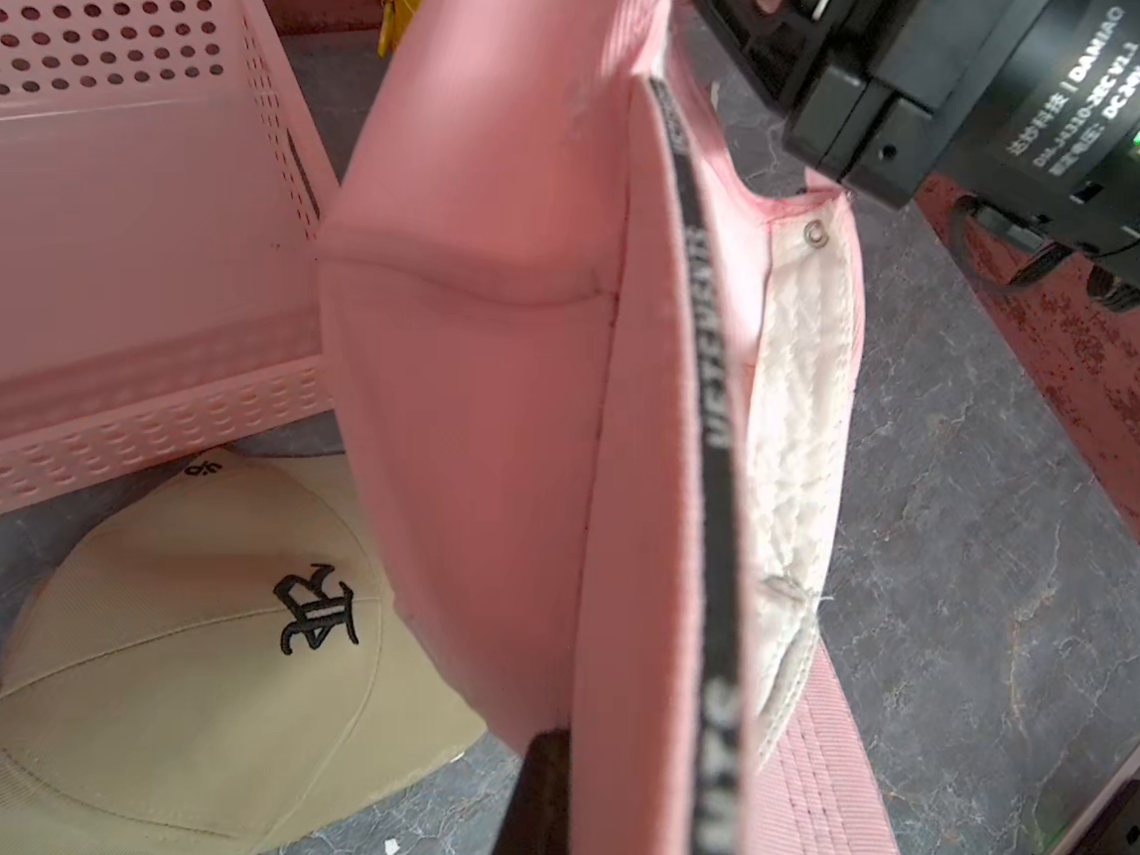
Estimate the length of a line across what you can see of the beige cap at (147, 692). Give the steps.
Real span: about 13.9 cm
Edge pixels: (50, 578), (276, 845)
Span in the image = sqrt((276 - 50)^2 + (845 - 578)^2) = 350 px
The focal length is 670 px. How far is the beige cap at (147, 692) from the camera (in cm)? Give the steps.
Distance = focal length * real span / span in the image = 670 * 13.9 / 350 = 26.6 cm
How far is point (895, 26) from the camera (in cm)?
12.6
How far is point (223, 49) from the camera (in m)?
0.438
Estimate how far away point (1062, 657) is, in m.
0.518
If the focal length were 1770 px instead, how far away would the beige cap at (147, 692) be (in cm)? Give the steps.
Distance = focal length * real span / span in the image = 1770 * 13.9 / 350 = 70.3 cm
